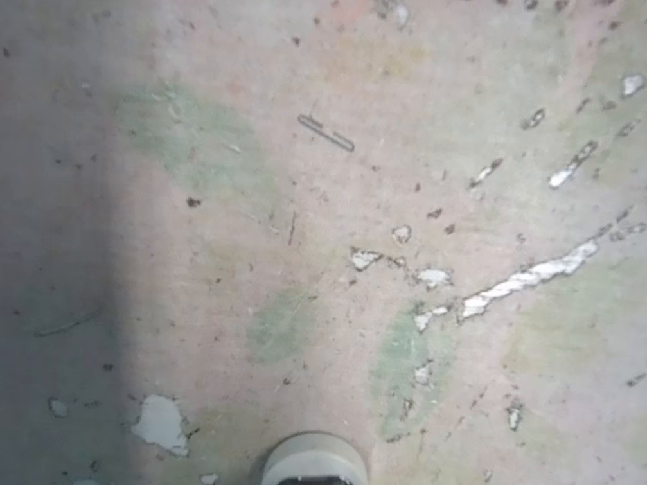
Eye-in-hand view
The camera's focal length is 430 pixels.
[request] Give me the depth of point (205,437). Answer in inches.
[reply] Maybe 4.1 in.
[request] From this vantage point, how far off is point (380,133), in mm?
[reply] I'd say 91 mm.
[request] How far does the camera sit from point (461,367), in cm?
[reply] I'd say 10.1 cm.
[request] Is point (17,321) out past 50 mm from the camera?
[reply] yes
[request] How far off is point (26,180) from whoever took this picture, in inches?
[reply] 3.6 in, roughly.
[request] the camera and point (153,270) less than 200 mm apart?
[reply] yes
